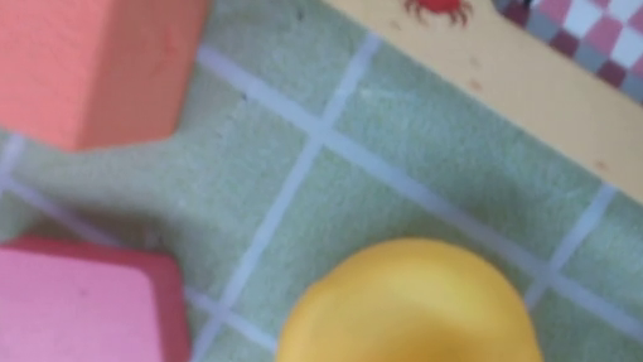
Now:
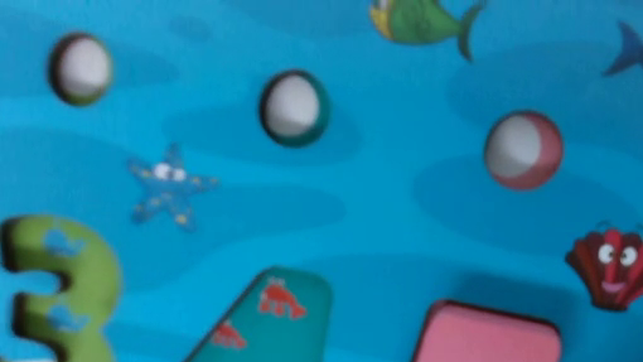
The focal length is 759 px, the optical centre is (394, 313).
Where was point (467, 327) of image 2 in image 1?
out of view
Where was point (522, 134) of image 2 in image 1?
out of view
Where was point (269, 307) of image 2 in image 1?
out of view
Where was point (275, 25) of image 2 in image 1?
out of view
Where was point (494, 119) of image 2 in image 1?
out of view
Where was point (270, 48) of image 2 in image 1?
out of view
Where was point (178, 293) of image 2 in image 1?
out of view
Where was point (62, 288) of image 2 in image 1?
out of view
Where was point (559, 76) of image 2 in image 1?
out of view
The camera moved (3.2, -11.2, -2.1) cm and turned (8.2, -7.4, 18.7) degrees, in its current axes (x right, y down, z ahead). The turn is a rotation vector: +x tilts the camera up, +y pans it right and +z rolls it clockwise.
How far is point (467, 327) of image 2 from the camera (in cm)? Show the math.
Match in image 1: out of view, so can't triangulate
Depth by eye ≈ 12.0 cm
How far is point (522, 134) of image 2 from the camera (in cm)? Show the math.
Match in image 1: out of view, so can't triangulate
Depth by eye ≈ 12.3 cm
